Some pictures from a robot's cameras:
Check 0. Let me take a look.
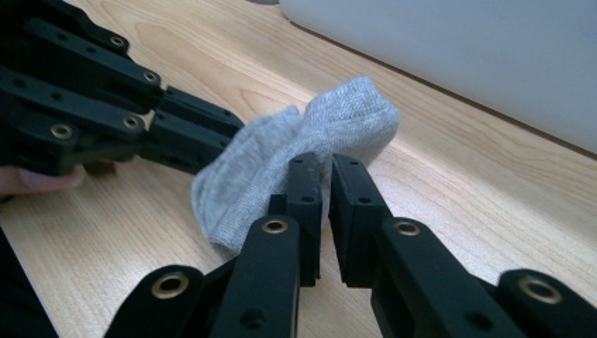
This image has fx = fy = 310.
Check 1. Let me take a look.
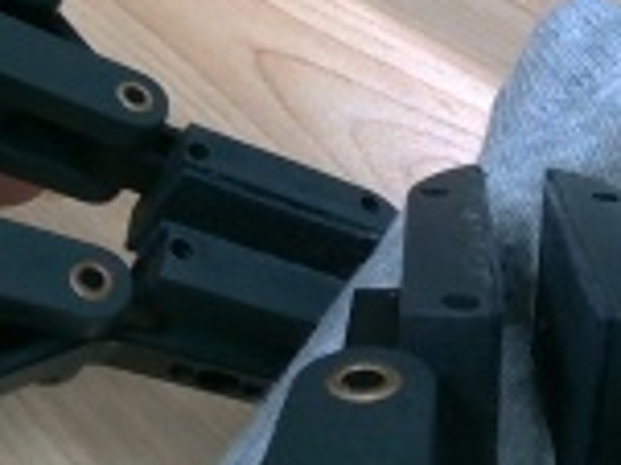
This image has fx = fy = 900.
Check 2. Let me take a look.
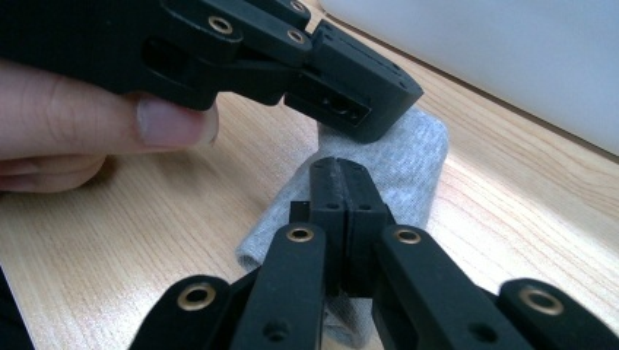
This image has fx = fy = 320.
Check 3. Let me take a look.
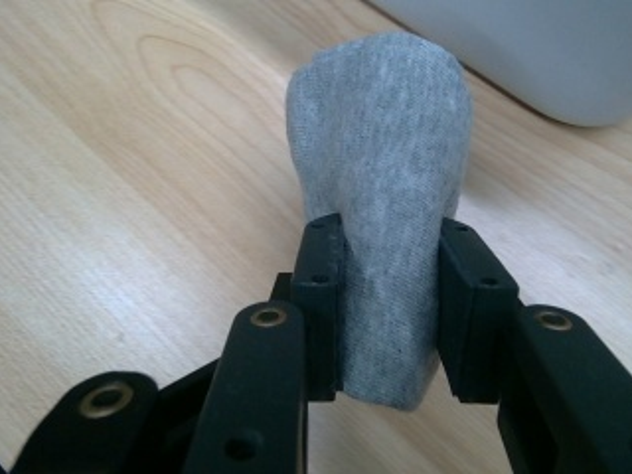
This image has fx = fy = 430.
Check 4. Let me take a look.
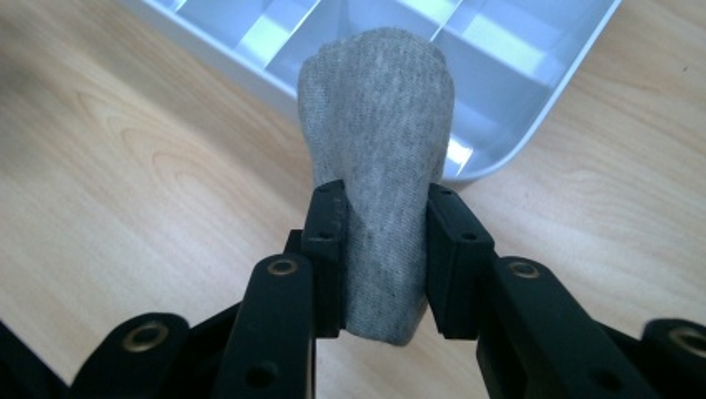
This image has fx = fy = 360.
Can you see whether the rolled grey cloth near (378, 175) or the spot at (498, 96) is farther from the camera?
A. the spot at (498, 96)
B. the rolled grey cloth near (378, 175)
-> A. the spot at (498, 96)
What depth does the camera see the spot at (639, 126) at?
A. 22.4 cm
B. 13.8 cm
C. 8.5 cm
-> A. 22.4 cm
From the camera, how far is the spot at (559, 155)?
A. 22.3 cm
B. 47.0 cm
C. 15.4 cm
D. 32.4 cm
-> A. 22.3 cm
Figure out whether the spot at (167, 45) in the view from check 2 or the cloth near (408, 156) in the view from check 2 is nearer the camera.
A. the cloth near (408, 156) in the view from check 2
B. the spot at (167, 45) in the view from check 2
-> B. the spot at (167, 45) in the view from check 2
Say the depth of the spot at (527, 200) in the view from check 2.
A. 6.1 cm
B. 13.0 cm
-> B. 13.0 cm
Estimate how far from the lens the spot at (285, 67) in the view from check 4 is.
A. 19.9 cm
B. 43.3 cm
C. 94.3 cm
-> A. 19.9 cm
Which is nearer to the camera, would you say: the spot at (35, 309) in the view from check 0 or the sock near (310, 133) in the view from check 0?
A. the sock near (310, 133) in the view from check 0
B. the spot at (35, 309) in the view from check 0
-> A. the sock near (310, 133) in the view from check 0
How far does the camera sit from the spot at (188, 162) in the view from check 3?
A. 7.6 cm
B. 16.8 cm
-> B. 16.8 cm
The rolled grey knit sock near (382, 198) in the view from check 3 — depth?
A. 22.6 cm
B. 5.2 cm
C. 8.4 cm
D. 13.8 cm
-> C. 8.4 cm
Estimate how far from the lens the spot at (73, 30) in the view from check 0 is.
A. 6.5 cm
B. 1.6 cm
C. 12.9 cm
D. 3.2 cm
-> C. 12.9 cm
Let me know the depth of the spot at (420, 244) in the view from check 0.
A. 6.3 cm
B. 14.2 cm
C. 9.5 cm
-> A. 6.3 cm
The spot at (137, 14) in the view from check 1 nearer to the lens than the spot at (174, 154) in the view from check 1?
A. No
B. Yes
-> A. No
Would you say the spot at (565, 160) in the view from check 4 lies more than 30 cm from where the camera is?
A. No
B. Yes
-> A. No
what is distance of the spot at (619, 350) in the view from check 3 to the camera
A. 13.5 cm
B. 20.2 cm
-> A. 13.5 cm
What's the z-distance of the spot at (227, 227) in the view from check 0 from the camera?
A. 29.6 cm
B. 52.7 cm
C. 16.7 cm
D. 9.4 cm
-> D. 9.4 cm
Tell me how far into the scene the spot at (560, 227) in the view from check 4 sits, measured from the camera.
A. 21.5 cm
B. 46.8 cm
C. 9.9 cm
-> A. 21.5 cm
